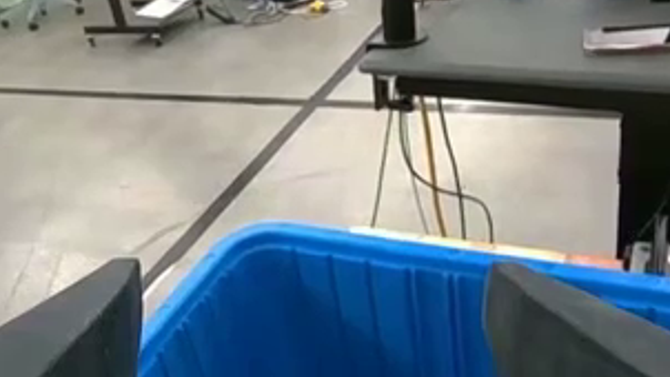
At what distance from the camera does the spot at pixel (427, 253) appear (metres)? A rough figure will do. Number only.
0.53

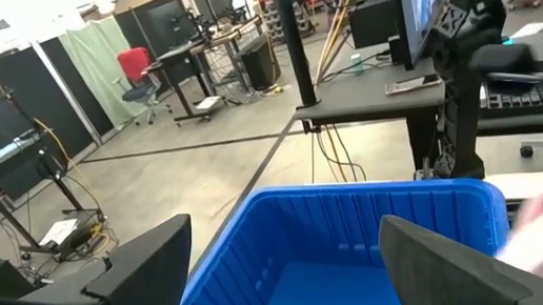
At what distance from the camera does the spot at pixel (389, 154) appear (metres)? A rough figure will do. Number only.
2.45

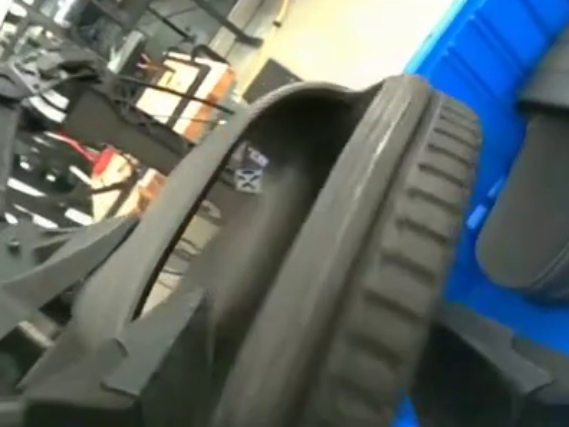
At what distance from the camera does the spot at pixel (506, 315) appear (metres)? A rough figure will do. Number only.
0.42

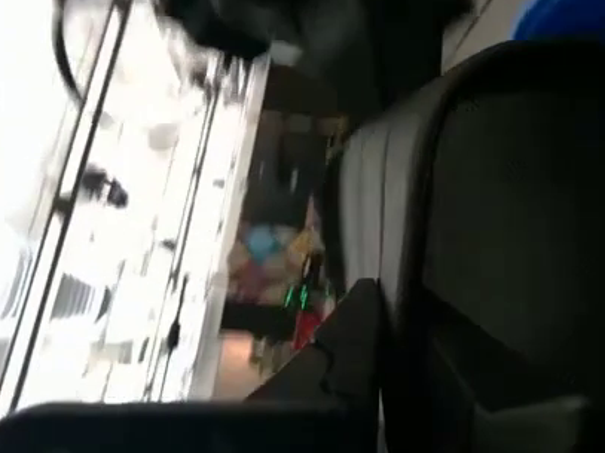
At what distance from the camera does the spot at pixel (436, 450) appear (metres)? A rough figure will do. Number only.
0.07

